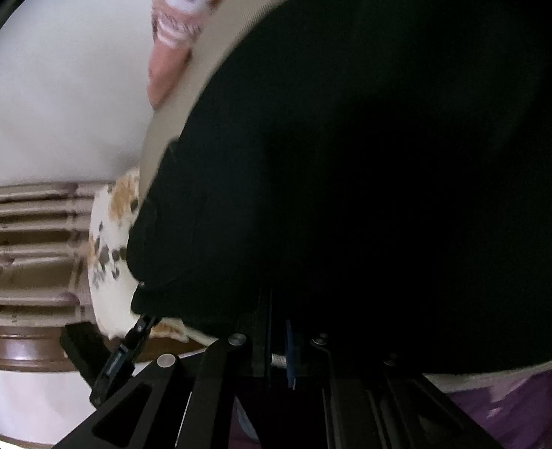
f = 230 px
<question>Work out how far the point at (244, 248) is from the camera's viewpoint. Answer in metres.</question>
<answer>It's about 0.136 m away.</answer>
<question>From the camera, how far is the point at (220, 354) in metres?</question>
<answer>About 0.068 m from the camera.</answer>
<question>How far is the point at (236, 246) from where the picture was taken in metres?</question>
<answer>Roughly 0.139 m from the viewpoint.</answer>
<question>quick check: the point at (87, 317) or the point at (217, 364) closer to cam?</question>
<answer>The nearer one is the point at (217, 364).</answer>
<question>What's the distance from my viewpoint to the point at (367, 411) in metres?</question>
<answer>0.039 m or so.</answer>
